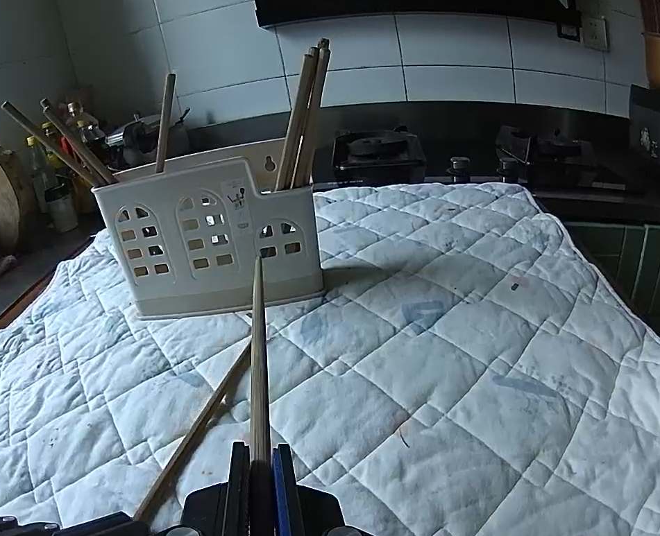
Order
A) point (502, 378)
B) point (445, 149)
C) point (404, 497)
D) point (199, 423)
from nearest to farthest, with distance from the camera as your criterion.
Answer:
point (404, 497), point (199, 423), point (502, 378), point (445, 149)

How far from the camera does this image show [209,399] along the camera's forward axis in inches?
11.14

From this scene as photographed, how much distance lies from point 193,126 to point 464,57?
0.822 meters

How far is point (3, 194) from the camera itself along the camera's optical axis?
0.690 m

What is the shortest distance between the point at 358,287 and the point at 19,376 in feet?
1.156

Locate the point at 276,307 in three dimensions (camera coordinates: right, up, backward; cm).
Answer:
(-5.0, -3.7, -39.7)

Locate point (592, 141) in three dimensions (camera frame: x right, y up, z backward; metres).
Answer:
(0.828, 0.430, -1.118)

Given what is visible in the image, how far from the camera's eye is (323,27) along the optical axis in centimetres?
107.8

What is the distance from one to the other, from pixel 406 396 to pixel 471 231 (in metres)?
0.302

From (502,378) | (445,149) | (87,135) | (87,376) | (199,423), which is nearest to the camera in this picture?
(199,423)

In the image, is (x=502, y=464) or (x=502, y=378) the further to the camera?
(x=502, y=378)

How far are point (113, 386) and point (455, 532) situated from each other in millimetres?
280

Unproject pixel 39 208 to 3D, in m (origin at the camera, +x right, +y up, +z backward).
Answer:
(-0.664, 0.172, -0.832)

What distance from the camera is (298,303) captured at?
0.399 metres

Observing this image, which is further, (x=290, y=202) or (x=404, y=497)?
(x=290, y=202)

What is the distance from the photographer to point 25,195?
2.378ft

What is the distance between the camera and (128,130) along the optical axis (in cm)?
93.5

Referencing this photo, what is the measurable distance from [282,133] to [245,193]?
908 mm

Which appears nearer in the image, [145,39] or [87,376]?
[87,376]

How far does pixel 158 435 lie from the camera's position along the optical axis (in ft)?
0.842

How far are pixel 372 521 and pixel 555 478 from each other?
4.45 inches

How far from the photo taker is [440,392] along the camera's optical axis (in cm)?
27.8

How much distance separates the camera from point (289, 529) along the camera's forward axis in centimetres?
7.6
